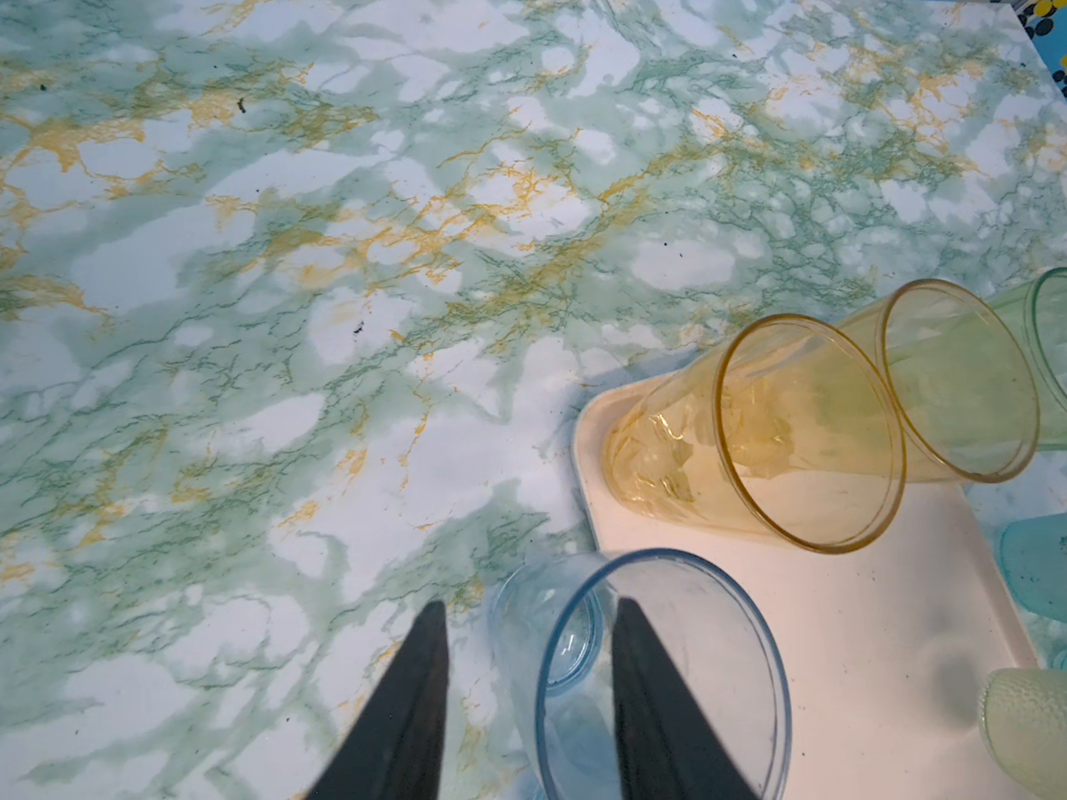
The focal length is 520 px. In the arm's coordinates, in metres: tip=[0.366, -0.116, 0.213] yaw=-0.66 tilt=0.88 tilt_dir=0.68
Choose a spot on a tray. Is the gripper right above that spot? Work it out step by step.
Tray: at (894, 624)
Going straight down, the gripper lands at: (422, 580)
Error right in the picture: about 0.303 m
Error up in the picture: about -0.030 m
Picture right, in the arm's axes = (cos(yaw), sin(yaw)) = (cos(-0.66), sin(-0.66)) = (0.790, -0.613)
Picture up, in the arm's axes = (-sin(yaw), cos(yaw)) = (0.613, 0.790)
Move = error right * picture right + error up * picture up = 0.303 * (0.790, -0.613) + (-0.030) * (0.613, 0.790) = (0.221, -0.209) m
Goal = tip + move = (0.366, -0.116) + (0.221, -0.209) = (0.587, -0.325) m
Length of the move = sqrt(0.221^2 + (-0.209)^2) = 0.304 m
Lined up (within 0.02 m)? 0.304 >= 0.02, so no
